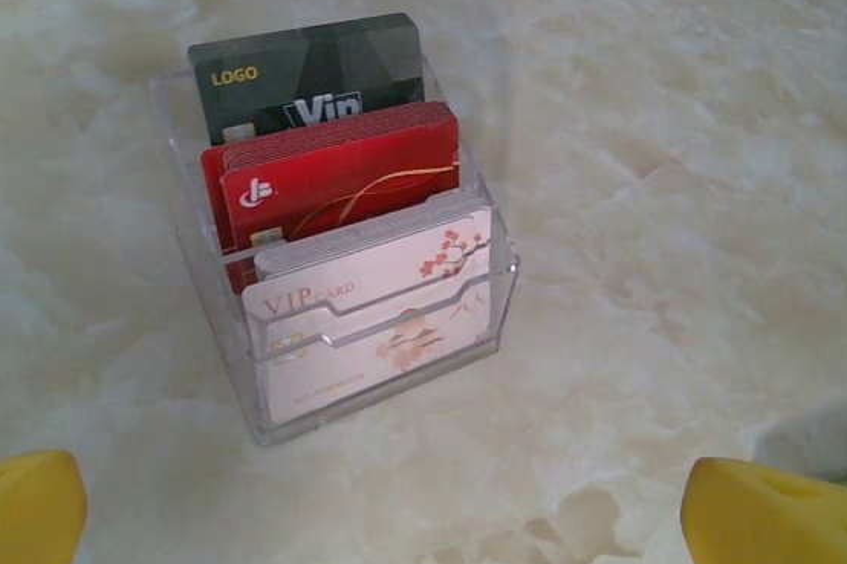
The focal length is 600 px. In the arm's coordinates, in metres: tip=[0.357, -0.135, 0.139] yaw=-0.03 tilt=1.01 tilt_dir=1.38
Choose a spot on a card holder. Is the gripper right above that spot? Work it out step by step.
Card holder: pixel (315, 361)
Where the gripper would land: (287, 556)
Error right in the picture ≈ 0.001 m
Error up in the picture ≈ 0.058 m
Picture right, in the arm's axes = (cos(yaw), sin(yaw)) = (cos(-0.03), sin(-0.03)) = (1.000, -0.030)
Picture up, in the arm's axes = (-sin(yaw), cos(yaw)) = (0.030, 1.000)
Move = error right × picture right + error up × picture up = 0.001 × (1.000, -0.030) + 0.058 × (0.030, 1.000) = (0.003, 0.058) m
Goal = tip + move = (0.357, -0.135) + (0.003, 0.058) = (0.360, -0.077) m
Distance to move = √(0.003² + 0.058²) = 0.058 m
Lined up (within 0.02 m)? 0.058 ≥ 0.02, so no
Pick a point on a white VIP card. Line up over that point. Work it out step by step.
White VIP card: pixel (427, 277)
Where the gripper would land: (287, 556)
Error right in the picture ≈ 0.037 m
Error up in the picture ≈ 0.088 m
Picture right, in the arm's axes = (cos(yaw), sin(yaw)) = (cos(-0.03), sin(-0.03)) = (1.000, -0.030)
Picture up, in the arm's axes = (-sin(yaw), cos(yaw)) = (0.030, 1.000)
Move = error right × picture right + error up × picture up = 0.037 × (1.000, -0.030) + 0.088 × (0.030, 1.000) = (0.040, 0.087) m
Goal = tip + move = (0.357, -0.135) + (0.040, 0.087) = (0.397, -0.048) m
Distance to move = √(0.040² + 0.087²) = 0.096 m
Lined up before moving (within 0.02 m)? 0.096 ≥ 0.02, so no
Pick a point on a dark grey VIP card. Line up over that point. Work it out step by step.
Dark grey VIP card: pixel (274, 81)
Where the gripper would land: (287, 556)
Error right in the picture ≈ -0.025 m
Error up in the picture ≈ 0.142 m
Picture right, in the arm's axes = (cos(yaw), sin(yaw)) = (cos(-0.03), sin(-0.03)) = (1.000, -0.030)
Picture up, in the arm's axes = (-sin(yaw), cos(yaw)) = (0.030, 1.000)
Move = error right × picture right + error up × picture up = -0.025 × (1.000, -0.030) + 0.142 × (0.030, 1.000) = (-0.021, 0.143) m
Goal = tip + move = (0.357, -0.135) + (-0.021, 0.143) = (0.336, 0.008) m
Distance to move = √((-0.021)² + 0.143²) = 0.145 m
Lined up before moving (within 0.02 m)? 0.145 ≥ 0.02, so no
